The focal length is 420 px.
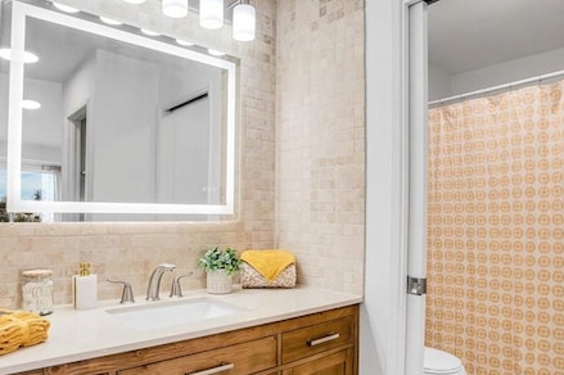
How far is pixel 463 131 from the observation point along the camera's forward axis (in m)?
2.75

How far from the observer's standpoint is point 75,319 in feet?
4.43

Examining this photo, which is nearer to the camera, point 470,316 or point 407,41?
point 407,41

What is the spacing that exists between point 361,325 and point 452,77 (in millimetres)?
2545

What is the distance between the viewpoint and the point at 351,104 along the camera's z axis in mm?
1924

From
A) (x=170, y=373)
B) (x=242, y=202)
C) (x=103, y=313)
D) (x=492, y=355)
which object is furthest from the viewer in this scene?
(x=492, y=355)

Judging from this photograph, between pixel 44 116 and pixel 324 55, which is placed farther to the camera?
pixel 324 55

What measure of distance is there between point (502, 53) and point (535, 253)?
1559 millimetres

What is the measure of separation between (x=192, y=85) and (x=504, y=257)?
6.62ft

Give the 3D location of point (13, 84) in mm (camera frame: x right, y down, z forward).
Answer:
(-973, -372, 1489)

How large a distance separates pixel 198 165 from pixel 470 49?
2.23 metres

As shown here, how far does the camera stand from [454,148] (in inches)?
109

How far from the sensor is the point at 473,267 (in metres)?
2.63

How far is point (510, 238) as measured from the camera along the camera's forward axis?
2.50m

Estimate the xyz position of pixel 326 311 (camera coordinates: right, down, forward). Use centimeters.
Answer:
(18, 50, 165)

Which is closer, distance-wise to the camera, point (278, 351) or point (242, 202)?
point (278, 351)

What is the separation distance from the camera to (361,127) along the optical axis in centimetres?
187

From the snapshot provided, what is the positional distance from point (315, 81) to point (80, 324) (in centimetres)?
150

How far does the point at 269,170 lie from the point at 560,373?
191 centimetres

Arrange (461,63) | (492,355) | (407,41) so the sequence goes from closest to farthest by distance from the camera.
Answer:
(407,41)
(492,355)
(461,63)

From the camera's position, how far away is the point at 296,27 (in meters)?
2.24

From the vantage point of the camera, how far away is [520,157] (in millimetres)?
2506

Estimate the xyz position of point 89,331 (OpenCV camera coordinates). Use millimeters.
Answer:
(-579, 433, 1191)
